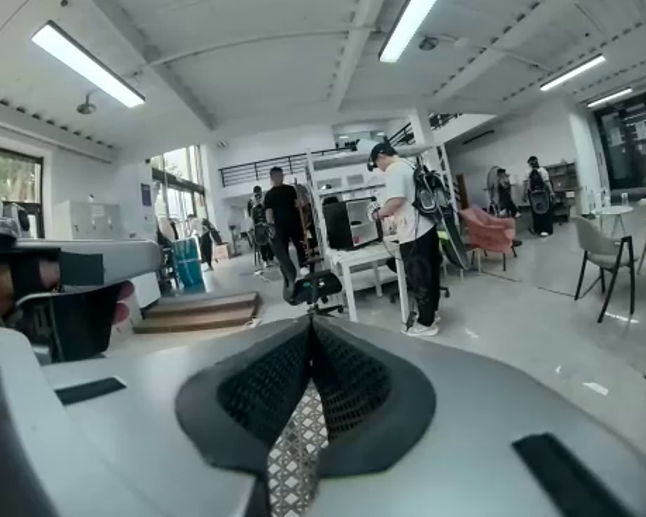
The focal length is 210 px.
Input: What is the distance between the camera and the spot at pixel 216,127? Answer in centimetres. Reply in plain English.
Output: Looking through the camera, the spot at pixel 216,127 is about 249.7 centimetres away.
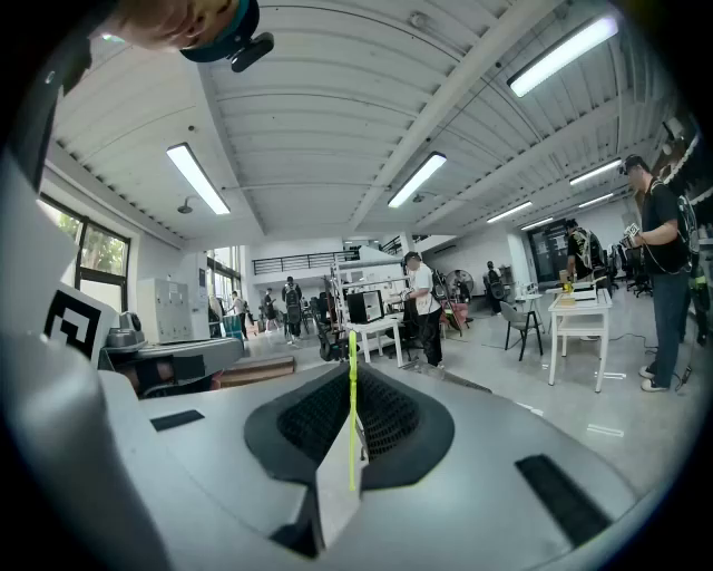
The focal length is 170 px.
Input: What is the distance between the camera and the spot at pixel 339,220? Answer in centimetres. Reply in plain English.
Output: Looking through the camera, the spot at pixel 339,220 is about 343.7 centimetres away.
